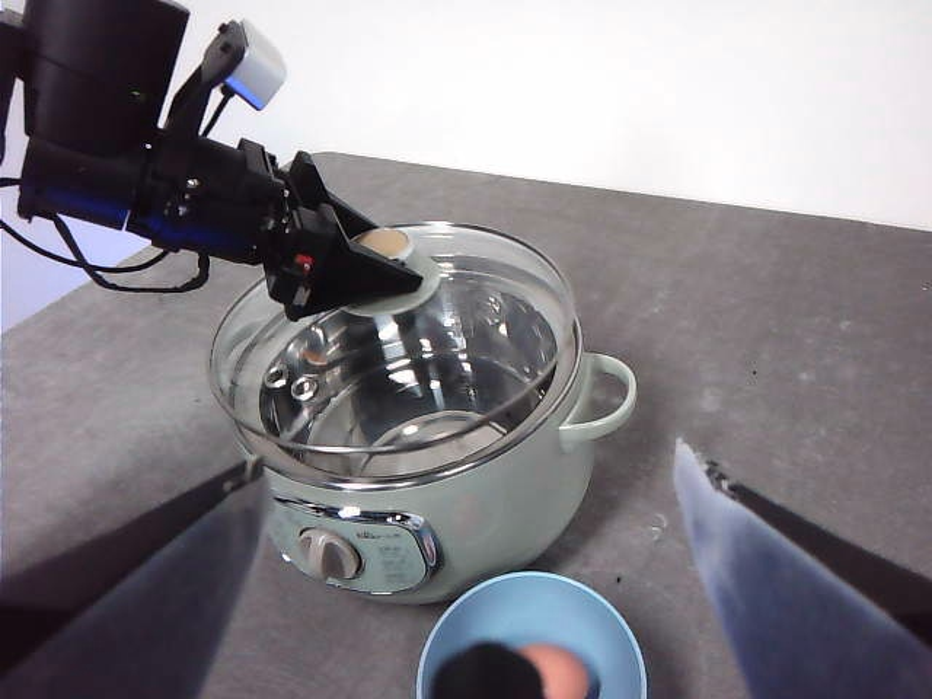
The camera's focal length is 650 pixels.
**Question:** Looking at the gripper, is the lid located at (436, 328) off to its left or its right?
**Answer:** That's left.

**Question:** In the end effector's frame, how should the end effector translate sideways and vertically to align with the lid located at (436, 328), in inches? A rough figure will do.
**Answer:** The sideways and vertical offset from the gripper's axis to the lid located at (436, 328) is 1 inch to the left and 4 inches down.

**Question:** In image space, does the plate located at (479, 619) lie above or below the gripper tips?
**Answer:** In the photo, the plate located at (479, 619) is below the gripper tips.

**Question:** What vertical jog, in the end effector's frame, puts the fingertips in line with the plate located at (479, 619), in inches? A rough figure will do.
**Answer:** The TCP, moving up or down in the end effector's frame to center on the plate located at (479, 619), needs to go 9 inches down.

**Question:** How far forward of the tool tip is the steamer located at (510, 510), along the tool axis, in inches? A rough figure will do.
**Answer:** 8 inches more.

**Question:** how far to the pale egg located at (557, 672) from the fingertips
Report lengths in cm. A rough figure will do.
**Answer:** Around 30 centimeters to the pale egg located at (557, 672).

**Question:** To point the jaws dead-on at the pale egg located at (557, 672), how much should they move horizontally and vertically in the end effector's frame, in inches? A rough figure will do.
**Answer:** To line the gripper up with the pale egg located at (557, 672) in its own frame, it should move 2 inches to the right and 10 inches down.

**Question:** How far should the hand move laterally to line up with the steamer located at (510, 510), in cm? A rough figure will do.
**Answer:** Approximately 2 centimeters to the right.

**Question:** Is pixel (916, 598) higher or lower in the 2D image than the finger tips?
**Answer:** Pixel (916, 598) is lower in the 2D image.

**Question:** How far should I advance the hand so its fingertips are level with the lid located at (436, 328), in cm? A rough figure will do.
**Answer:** 37 centimeters ahead.

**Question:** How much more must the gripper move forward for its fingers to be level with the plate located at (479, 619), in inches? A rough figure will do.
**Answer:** 7 inches ahead.

